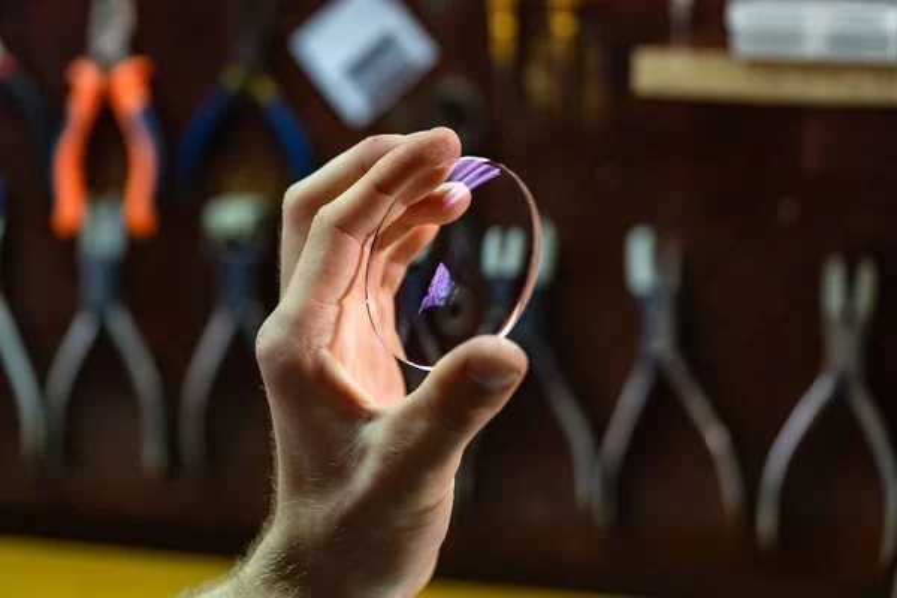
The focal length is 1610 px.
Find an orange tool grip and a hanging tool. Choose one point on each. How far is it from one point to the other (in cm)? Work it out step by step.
Orange tool grip: at (136, 144), depth ≈ 79.3 cm
Hanging tool: at (666, 361), depth ≈ 76.0 cm
Gap in the image plane ≈ 27.8 cm
Depth gap = 79.3 − 76.0 = 3.3 cm
Distance = √(gap in the image plane² + depth gap²) = √(27.8² + 3.3²) = 28.0 cm
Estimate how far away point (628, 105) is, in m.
0.772
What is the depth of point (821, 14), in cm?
73.9
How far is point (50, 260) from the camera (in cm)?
83.5
